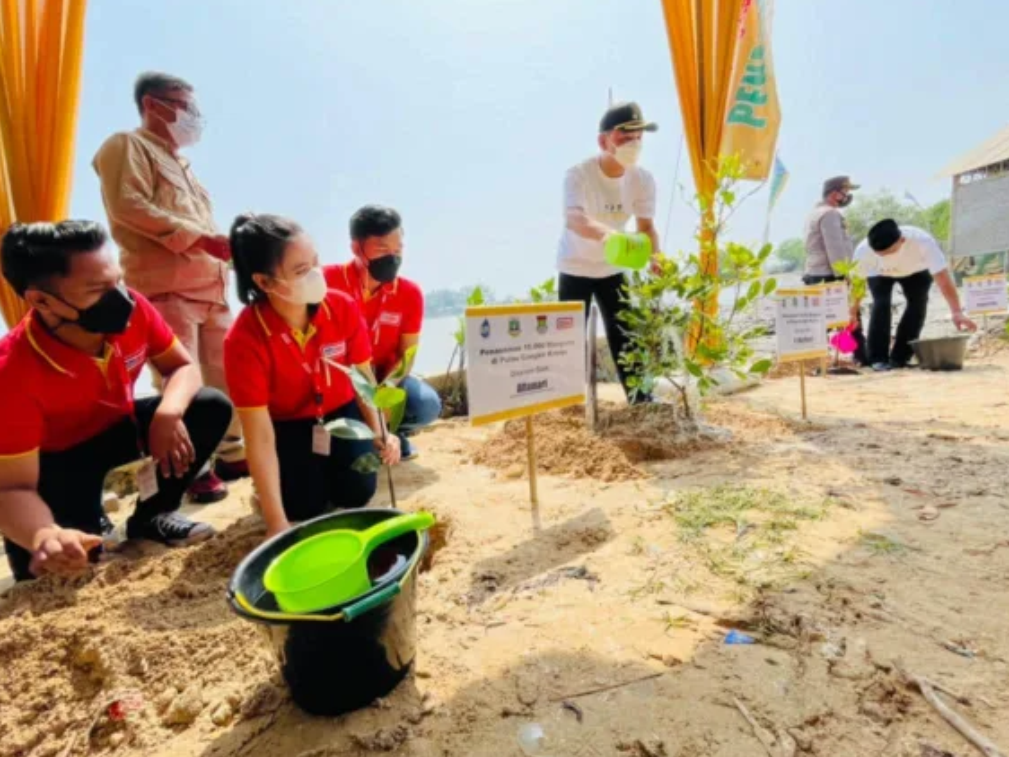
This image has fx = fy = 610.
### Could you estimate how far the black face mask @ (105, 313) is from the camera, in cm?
134.3

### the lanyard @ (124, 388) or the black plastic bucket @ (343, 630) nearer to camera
black plastic bucket

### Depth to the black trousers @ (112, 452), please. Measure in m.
1.583

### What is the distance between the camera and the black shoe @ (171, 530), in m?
1.598

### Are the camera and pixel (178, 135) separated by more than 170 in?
no

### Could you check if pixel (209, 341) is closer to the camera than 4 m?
yes

